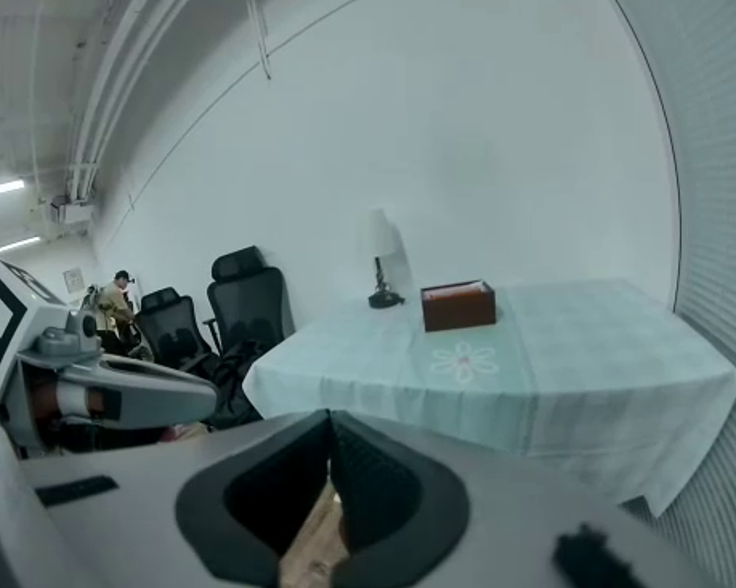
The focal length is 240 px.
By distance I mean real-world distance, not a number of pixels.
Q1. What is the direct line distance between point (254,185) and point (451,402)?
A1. About 1368 millimeters.

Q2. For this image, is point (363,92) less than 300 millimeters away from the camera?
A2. No.

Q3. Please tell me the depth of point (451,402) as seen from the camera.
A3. About 448 millimeters.

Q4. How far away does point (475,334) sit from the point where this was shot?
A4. About 620 millimeters.

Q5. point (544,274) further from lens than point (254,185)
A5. No.

